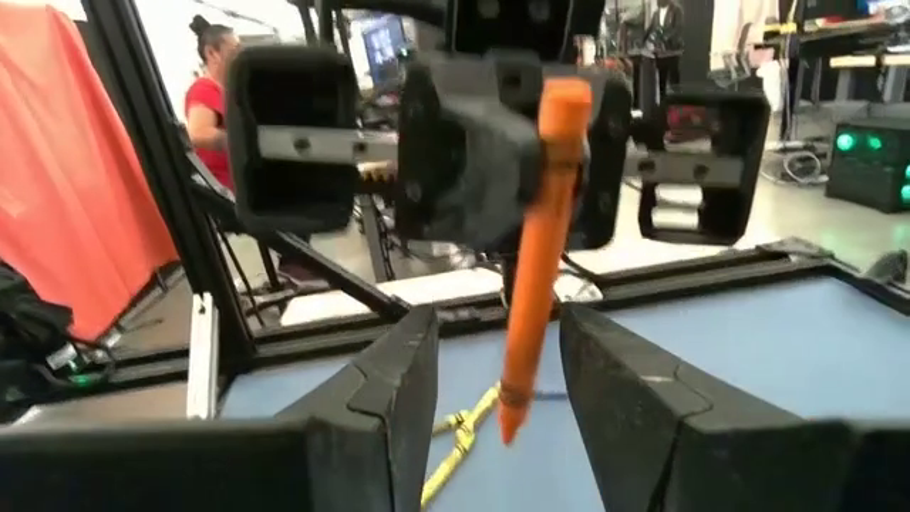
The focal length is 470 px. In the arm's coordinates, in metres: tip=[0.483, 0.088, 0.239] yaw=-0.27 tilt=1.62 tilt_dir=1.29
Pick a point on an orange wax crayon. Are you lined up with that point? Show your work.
Orange wax crayon: pixel (539, 256)
Spot straight below the gripper: (498, 342)
Gap right in the picture ~ 0.011 m
Gap up in the picture ~ -0.004 m
Picture right, in the arm's axes = (cos(yaw), sin(yaw)) = (cos(-0.27), sin(-0.27)) = (0.964, -0.267)
Picture up, in the arm's axes = (-sin(yaw), cos(yaw)) = (0.267, 0.964)
Move = gap right * picture right + gap up * picture up = 0.011 * (0.964, -0.267) + (-0.004) * (0.267, 0.964) = (0.010, -0.007) m
New position = tip + move = (0.483, 0.088) + (0.010, -0.007) = (0.493, 0.081) m
Distance to move = sqrt(0.010**2 + (-0.007)**2) = 0.012 m
Lined up (within 0.02 m)? 0.012 < 0.02, so yes
